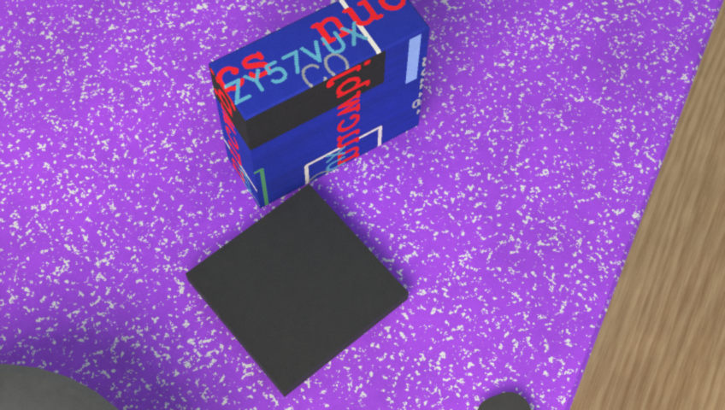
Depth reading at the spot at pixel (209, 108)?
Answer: 48.4 cm.
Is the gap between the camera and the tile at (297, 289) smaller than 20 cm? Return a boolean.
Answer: False
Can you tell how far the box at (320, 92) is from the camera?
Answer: 40.9 cm.
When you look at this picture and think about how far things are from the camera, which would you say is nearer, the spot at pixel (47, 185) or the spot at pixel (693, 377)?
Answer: The spot at pixel (47, 185).
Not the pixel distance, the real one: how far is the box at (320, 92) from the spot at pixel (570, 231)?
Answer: 12.8 cm.
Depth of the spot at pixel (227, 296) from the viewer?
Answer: 43.7 cm.
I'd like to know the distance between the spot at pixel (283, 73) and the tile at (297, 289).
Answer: 9.0 cm.
